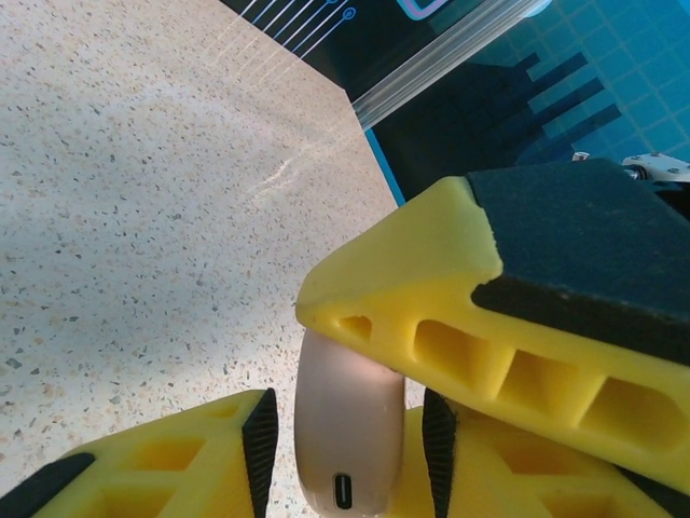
how far away is the surface at [341, 51] from the camera in this shot Answer: 0.584 meters.
Looking at this photo, what's the depth of the surface at [191, 237]? Answer: 0.257 meters.
Does the pale pink case near [345, 416] fall at a range of less than 0.03 meters from the camera? (Y/N) Answer: N.
